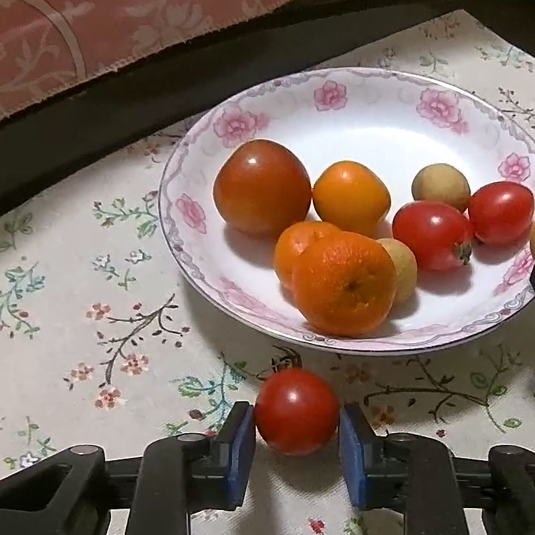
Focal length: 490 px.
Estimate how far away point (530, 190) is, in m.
0.190
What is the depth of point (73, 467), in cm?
8.4
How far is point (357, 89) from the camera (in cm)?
25.3
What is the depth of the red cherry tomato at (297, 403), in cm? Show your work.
True size ≈ 2.7 cm
Opposite edges: (288, 454), (304, 369)
Size in the image = sqrt((304 - 288)^2 + (454 - 369)^2) = 86 px
Distance from the camera = focal length * true size / size in the image = 490 * 2.7 / 86 = 15.4 cm
